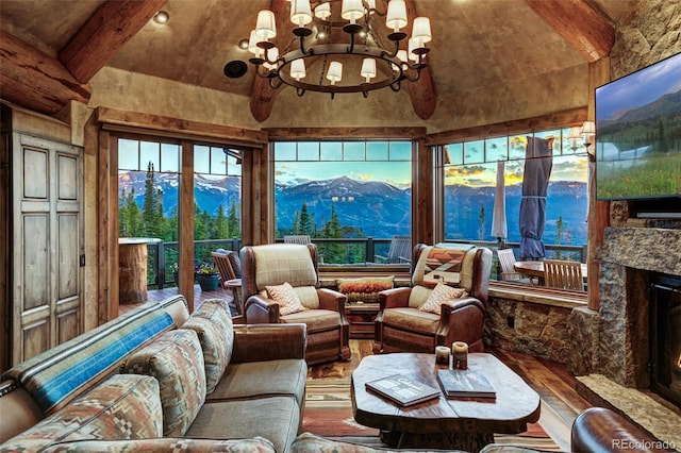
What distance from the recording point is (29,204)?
311 cm

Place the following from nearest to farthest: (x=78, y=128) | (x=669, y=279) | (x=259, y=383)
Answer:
(x=259, y=383) < (x=669, y=279) < (x=78, y=128)

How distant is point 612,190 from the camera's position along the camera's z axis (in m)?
2.94

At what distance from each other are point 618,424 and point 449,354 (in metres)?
1.42

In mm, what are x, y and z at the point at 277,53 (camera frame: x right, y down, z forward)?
(-518, -1416, 3330)

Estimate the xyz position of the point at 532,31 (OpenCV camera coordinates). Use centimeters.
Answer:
(186, -189, 394)

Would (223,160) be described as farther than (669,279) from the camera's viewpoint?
Yes

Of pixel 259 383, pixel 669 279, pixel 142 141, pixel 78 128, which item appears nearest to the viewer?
pixel 259 383

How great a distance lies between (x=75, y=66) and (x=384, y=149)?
3.60 metres

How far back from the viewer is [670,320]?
111 inches

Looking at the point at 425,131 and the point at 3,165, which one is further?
the point at 425,131

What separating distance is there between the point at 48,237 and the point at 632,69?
4.71 metres

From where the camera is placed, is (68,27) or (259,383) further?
(68,27)

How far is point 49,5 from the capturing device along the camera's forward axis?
2.95 metres

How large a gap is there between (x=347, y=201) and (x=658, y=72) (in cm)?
409

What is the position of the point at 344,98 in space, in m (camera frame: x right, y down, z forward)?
(0.05, -1.64, 5.20)

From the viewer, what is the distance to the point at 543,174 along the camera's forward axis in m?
4.56

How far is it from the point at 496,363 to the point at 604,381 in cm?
112

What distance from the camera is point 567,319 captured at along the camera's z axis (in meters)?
3.81

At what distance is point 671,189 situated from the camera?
2.46 meters

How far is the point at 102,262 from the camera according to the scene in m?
3.99

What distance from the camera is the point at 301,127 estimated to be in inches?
204

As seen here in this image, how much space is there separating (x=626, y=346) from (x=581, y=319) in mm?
463
